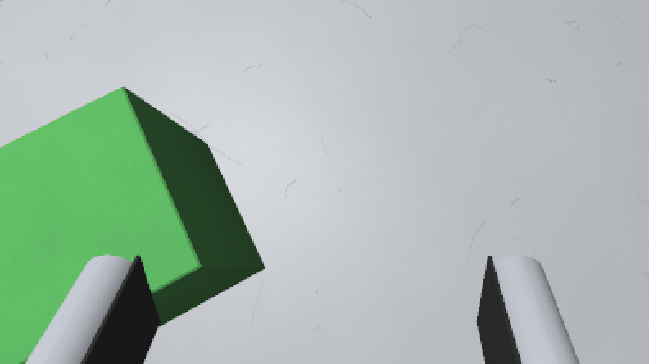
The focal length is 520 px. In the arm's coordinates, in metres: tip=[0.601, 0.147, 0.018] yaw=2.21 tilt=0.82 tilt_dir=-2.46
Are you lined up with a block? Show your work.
Block: pixel (20, 251)
Where the gripper would land if lowered straight down: (346, 282)
Offset right in the picture: about -0.073 m
Offset up in the picture: about 0.008 m
Picture right, in the arm's axes = (cos(yaw), sin(yaw)) = (cos(2.21), sin(2.21)) = (-0.597, 0.803)
Picture up, in the arm's axes = (-sin(yaw), cos(yaw)) = (-0.803, -0.597)
Move = offset right * picture right + offset up * picture up = -0.073 * (-0.597, 0.803) + 0.008 * (-0.803, -0.597) = (0.037, -0.063) m
New position = tip + move = (0.601, 0.147) + (0.037, -0.063) = (0.638, 0.084) m
Distance to move = sqrt(0.037^2 + (-0.063)^2) = 0.073 m
Lined up (within 0.02 m)? 0.073 >= 0.02, so no
